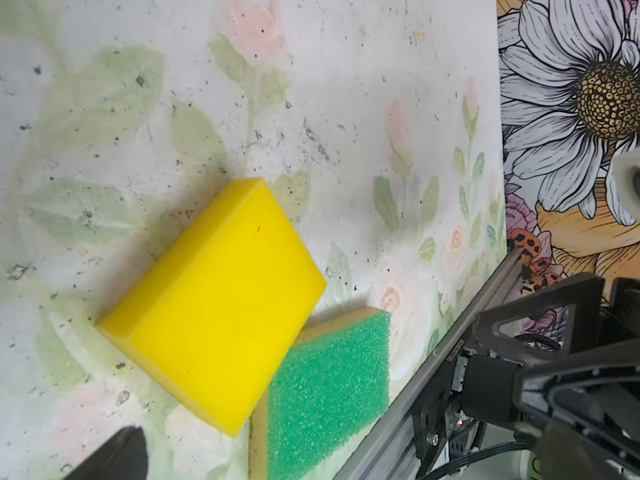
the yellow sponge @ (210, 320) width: 84 mm
